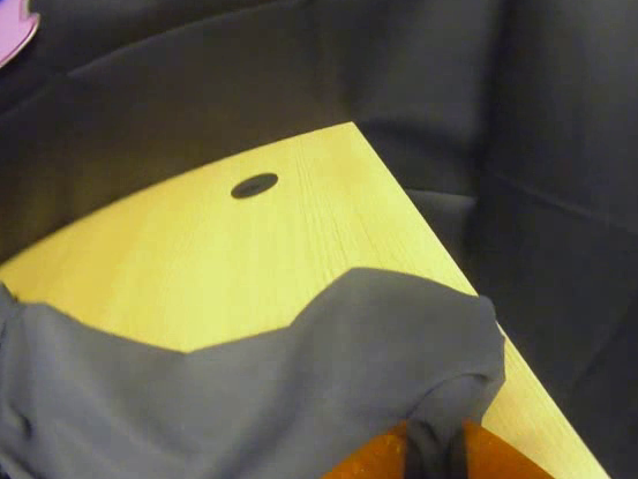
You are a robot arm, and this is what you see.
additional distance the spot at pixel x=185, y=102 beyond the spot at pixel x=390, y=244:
7 inches
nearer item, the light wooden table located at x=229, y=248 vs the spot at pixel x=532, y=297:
the light wooden table located at x=229, y=248
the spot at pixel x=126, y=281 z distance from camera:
12 inches
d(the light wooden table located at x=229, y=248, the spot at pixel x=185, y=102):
10 inches
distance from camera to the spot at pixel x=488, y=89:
16 inches
